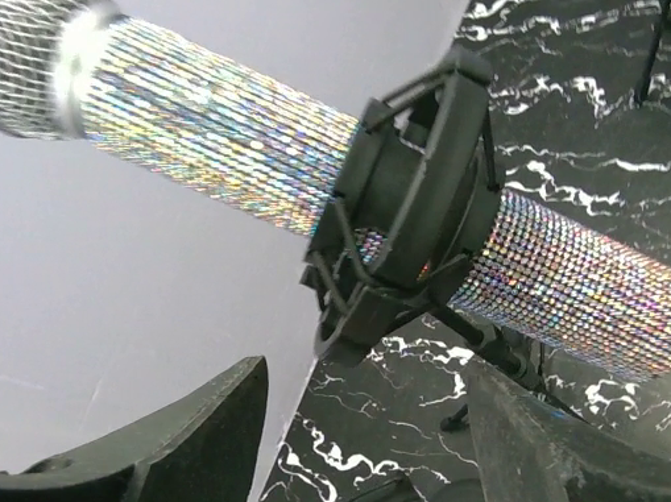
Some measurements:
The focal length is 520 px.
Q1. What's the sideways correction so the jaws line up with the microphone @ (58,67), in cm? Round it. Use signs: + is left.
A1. 8

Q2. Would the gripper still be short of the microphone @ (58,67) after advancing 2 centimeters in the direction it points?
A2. Yes

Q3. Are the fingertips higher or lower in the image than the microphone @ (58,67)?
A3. Lower

